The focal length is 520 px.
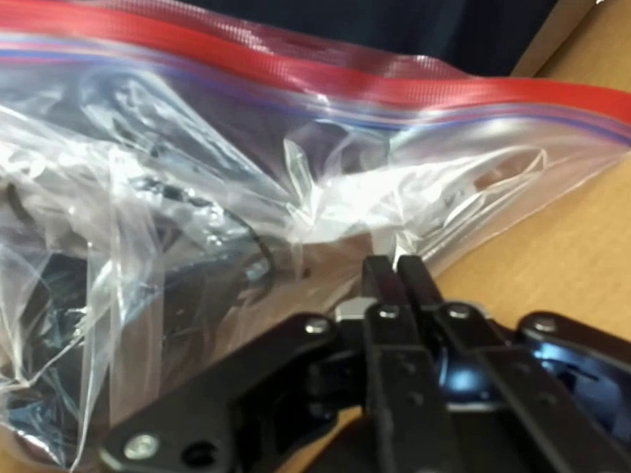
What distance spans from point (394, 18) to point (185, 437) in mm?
195

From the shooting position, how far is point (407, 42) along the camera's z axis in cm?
22.9

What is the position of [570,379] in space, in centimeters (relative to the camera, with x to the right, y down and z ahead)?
(5.6, 3.2, 11.5)

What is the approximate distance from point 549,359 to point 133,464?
0.292ft

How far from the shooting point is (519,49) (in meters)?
0.262

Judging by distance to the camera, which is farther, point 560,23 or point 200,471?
point 560,23

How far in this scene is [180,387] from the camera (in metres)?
0.099

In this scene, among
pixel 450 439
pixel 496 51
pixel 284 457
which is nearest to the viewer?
pixel 450 439

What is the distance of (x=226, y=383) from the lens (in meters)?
0.100

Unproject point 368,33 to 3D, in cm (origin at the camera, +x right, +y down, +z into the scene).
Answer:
(2.2, -8.6, 22.3)

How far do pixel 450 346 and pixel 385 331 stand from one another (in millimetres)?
16

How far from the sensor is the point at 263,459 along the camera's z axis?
0.343ft

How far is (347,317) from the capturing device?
13.7cm

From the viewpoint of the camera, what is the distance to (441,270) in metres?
0.220

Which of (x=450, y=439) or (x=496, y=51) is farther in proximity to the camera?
(x=496, y=51)

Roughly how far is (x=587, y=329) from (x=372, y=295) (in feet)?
0.176

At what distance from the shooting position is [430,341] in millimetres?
137

